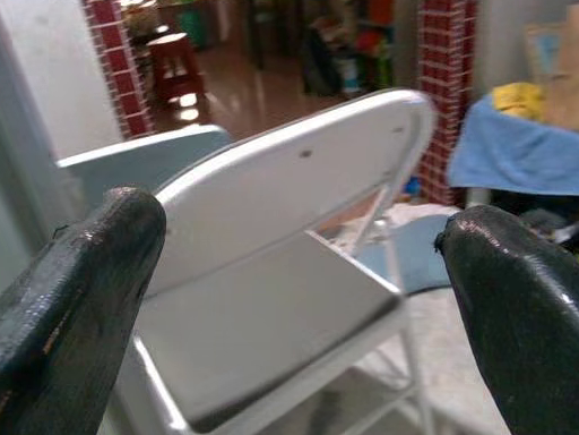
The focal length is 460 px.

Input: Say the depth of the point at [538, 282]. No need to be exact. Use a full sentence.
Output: From where the picture was taken, the point at [538, 282] is about 0.07 meters away.
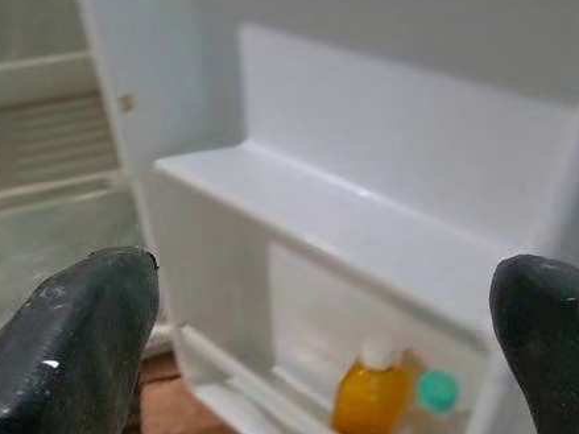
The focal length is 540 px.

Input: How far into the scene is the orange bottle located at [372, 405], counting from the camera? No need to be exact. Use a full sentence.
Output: The distance between the lens and the orange bottle located at [372, 405] is 0.46 meters.
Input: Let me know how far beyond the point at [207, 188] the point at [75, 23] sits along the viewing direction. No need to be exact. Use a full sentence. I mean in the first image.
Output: The additional distance from the camera to the point at [75, 23], beyond the point at [207, 188], is 0.54 meters.
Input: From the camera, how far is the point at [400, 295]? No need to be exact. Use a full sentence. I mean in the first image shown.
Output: The distance between the camera and the point at [400, 295] comes out to 0.74 meters.
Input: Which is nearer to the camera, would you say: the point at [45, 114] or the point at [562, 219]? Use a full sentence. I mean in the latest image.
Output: Between the point at [45, 114] and the point at [562, 219], the one closer to the camera is the point at [562, 219].
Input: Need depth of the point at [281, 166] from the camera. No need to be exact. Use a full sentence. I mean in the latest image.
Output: Relative to the camera, the point at [281, 166] sits at a depth of 0.45 meters.
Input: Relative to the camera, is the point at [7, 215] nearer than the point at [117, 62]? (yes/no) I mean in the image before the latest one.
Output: yes
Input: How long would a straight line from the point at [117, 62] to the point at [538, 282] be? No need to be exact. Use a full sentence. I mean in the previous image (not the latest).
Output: Between the point at [117, 62] and the point at [538, 282], the distance is 1.06 meters.
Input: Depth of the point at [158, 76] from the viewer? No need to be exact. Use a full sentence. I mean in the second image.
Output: Looking through the camera, the point at [158, 76] is about 0.45 meters away.
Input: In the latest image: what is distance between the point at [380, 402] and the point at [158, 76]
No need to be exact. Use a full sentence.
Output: The segment joining the point at [380, 402] and the point at [158, 76] has a length of 0.33 meters.
